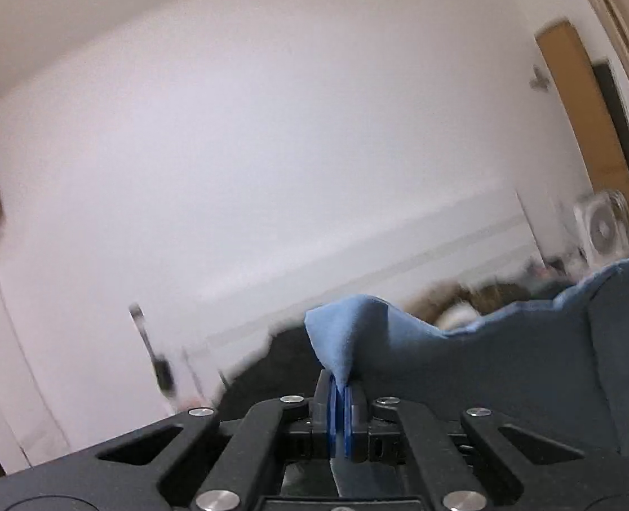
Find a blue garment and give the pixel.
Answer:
(528, 352)

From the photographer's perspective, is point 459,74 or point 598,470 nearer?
point 598,470

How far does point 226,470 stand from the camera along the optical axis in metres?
0.072

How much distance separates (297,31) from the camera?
79.75 inches

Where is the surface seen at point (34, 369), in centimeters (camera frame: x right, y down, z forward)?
(-159.0, 60.4, 193.8)

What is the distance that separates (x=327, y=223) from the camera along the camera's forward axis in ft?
6.635

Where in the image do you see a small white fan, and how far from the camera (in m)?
[601, 232], 1.790 m

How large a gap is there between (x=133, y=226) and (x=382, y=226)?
1.227 meters

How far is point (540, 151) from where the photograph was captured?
2.088 meters

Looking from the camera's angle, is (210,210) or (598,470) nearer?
(598,470)

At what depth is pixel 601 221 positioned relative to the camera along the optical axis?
1794 millimetres

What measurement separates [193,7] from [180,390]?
6.724 ft

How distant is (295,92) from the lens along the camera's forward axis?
79.74 inches

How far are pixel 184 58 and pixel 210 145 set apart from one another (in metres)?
0.529

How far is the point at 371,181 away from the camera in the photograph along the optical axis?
2.036 m

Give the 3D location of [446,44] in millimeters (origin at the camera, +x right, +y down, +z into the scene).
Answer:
(710, -1188, 2070)

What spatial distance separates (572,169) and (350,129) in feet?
4.321

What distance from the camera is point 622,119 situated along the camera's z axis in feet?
5.413

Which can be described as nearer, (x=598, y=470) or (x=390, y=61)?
(x=598, y=470)
